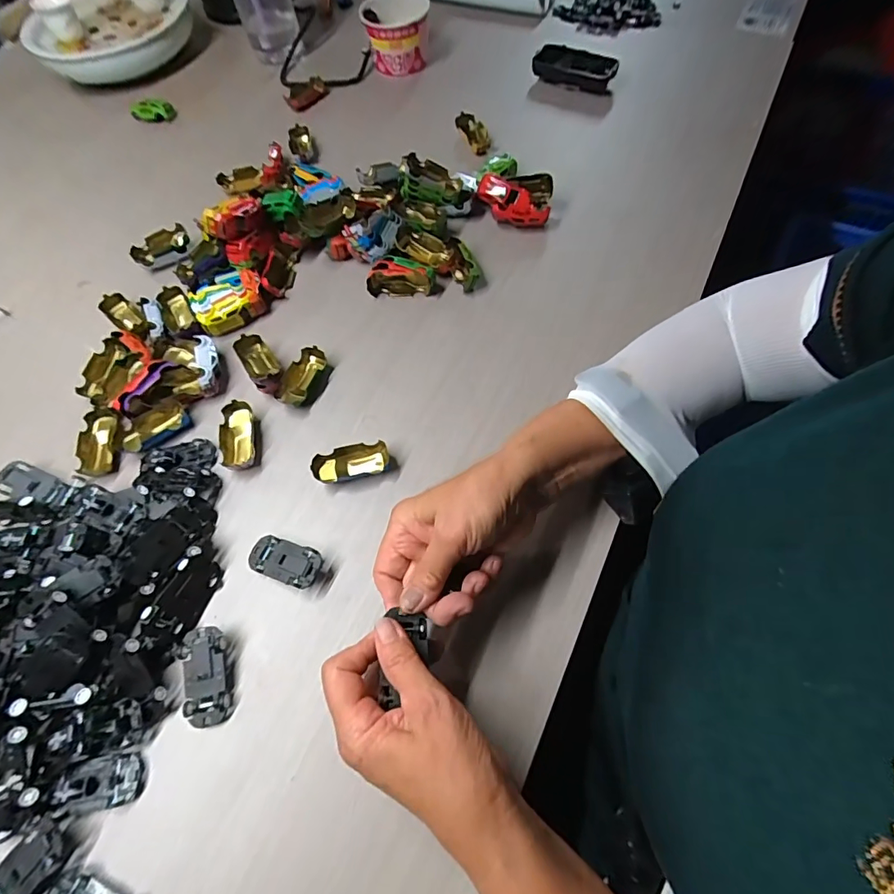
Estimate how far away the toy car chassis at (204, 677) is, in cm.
33.7
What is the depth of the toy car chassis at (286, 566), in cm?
37.0
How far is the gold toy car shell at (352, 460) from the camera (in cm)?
40.5
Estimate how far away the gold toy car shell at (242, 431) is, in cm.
42.5
